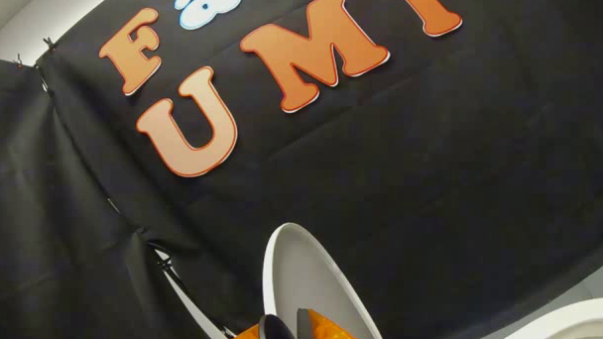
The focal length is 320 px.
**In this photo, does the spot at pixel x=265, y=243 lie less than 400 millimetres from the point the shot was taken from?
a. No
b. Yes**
a

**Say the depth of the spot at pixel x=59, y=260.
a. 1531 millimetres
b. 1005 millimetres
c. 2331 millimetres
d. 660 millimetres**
d

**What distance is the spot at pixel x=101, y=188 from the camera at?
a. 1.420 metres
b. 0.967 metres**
b

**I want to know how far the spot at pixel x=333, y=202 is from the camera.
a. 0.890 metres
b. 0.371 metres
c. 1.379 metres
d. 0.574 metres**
a

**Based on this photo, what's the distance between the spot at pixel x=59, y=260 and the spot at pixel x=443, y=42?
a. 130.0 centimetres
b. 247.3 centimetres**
a

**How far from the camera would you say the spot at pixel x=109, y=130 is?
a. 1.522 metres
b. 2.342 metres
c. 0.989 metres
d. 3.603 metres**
c

